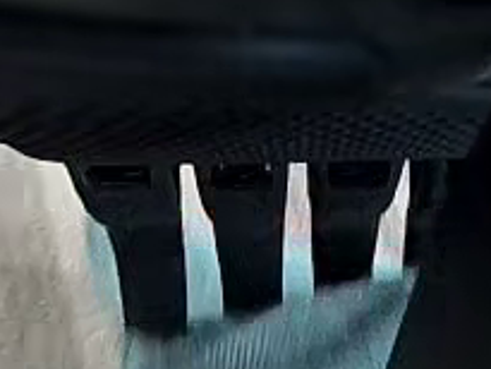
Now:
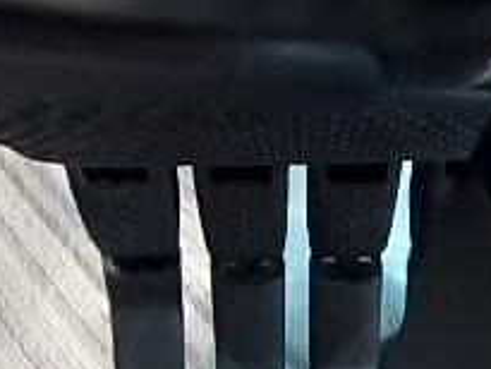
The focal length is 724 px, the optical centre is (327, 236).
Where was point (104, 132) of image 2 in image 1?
on the gripper
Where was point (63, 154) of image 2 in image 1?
on the gripper
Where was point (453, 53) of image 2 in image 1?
on the gripper
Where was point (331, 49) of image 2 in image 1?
on the gripper
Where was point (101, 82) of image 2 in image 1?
on the gripper
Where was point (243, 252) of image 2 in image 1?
on the gripper
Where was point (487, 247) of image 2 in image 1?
on the gripper
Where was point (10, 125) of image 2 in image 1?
on the gripper
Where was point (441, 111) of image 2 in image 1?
on the gripper
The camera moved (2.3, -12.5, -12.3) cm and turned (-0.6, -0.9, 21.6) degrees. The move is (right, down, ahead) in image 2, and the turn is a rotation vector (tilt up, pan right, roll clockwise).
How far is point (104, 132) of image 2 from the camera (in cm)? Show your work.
Match in image 1: it moves with the camera, so can't triangulate
Depth by eye ≈ 8.2 cm
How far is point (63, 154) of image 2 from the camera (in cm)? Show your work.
Match in image 1: it moves with the camera, so can't triangulate
Depth by eye ≈ 8.9 cm
